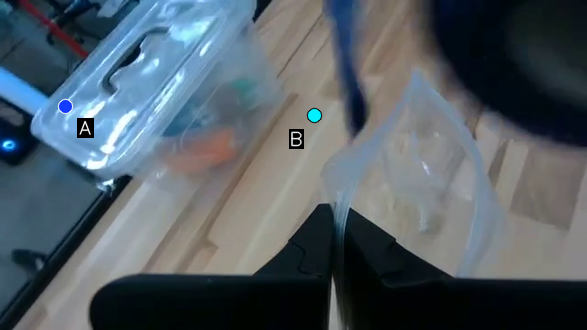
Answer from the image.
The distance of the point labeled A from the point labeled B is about 307 mm.
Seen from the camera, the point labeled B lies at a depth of 415 mm.
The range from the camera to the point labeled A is 347 mm.
